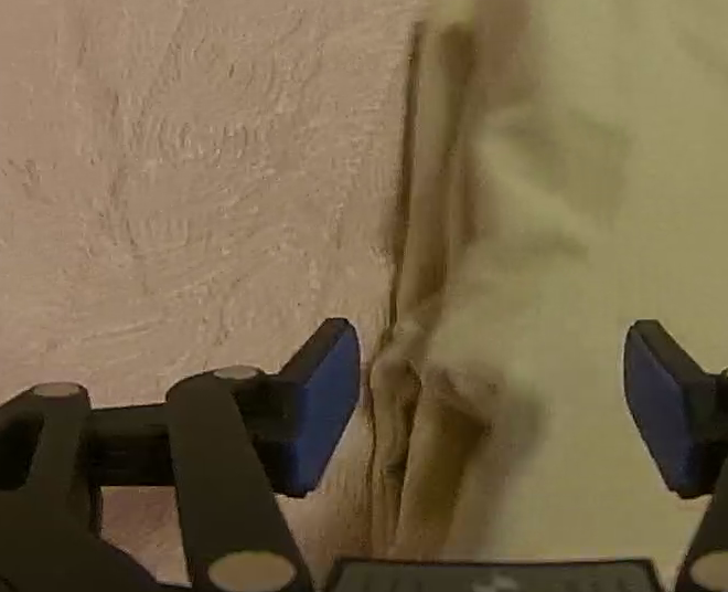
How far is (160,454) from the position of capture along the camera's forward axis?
0.331 ft

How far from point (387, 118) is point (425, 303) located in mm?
63

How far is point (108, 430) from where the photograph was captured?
0.327 ft

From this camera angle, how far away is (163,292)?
0.228 m

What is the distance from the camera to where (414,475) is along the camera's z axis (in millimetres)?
235

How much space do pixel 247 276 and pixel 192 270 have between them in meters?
0.017

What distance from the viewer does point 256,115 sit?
9.89 inches

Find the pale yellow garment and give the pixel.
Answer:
(664, 140)

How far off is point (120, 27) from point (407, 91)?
98 mm

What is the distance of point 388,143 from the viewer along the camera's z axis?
264 millimetres

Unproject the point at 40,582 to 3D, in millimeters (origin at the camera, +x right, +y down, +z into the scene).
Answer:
(-29, 26, 66)

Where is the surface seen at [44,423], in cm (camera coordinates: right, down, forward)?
(-4.0, 1.7, 9.7)

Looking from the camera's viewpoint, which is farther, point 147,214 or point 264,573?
point 147,214

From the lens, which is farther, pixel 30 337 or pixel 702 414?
pixel 30 337

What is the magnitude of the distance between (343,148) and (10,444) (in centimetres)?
18.0

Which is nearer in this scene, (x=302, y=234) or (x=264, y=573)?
(x=264, y=573)

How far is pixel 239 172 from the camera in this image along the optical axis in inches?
9.66

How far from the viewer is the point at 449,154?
0.852 feet
